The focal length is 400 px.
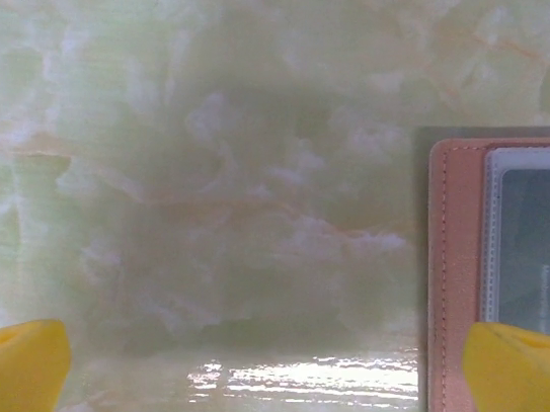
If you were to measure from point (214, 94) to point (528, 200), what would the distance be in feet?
0.320

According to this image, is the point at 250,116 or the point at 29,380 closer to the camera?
the point at 29,380

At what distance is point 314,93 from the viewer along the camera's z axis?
0.390 feet

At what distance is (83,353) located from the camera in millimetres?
116

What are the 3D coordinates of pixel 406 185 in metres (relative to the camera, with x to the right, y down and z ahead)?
(0.041, -0.006, 0.124)

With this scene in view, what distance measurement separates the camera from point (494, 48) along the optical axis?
125 millimetres

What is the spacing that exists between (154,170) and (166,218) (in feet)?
0.047

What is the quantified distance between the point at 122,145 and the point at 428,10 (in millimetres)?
102

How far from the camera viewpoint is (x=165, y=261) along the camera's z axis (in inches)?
4.61

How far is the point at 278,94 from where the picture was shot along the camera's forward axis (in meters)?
0.118

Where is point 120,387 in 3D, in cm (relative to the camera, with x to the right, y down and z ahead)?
(-4.6, 5.4, 11.8)

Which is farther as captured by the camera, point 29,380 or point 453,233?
point 453,233

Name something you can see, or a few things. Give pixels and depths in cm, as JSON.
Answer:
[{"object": "holder", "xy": [453, 283], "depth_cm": 12.3}, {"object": "dark card", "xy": [544, 253], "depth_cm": 12.1}]

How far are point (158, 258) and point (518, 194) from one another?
0.352 feet

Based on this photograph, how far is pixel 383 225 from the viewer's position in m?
0.124

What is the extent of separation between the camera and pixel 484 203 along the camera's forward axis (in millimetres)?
119

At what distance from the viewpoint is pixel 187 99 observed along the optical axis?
0.115 metres
